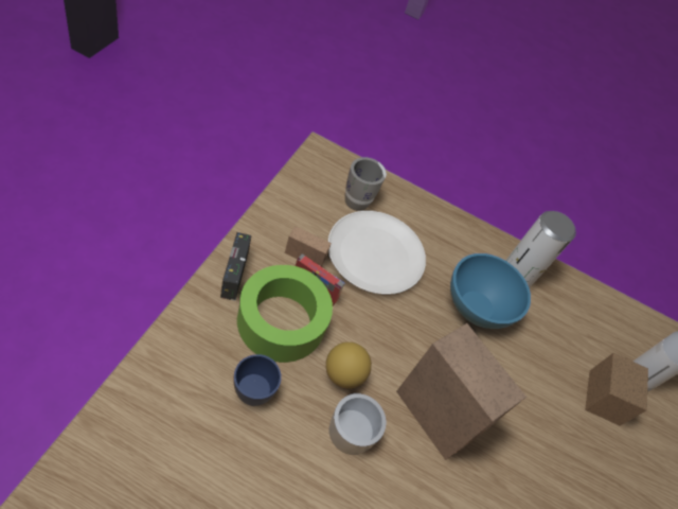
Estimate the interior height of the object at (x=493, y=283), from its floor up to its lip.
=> about 5 centimetres
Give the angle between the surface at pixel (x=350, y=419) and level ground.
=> about 0 degrees
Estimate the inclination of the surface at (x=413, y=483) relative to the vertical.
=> about 90 degrees
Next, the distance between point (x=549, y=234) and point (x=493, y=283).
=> about 12 centimetres
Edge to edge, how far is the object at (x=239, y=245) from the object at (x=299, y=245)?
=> about 5 centimetres
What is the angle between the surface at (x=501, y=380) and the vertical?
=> about 90 degrees
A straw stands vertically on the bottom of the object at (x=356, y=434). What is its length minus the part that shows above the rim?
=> about 4 centimetres
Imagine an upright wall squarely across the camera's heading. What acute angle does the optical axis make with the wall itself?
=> about 38 degrees
